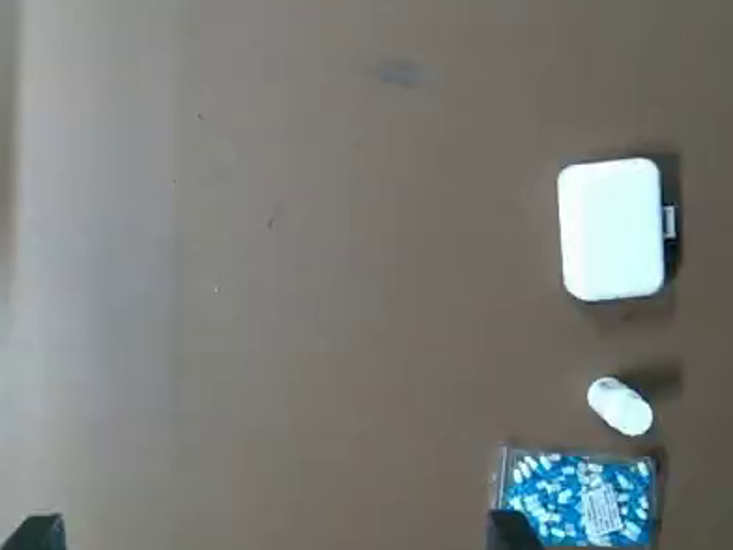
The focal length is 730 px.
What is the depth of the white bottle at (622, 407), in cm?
59.2
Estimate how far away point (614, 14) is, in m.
0.571
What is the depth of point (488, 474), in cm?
61.9
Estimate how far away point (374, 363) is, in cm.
60.6
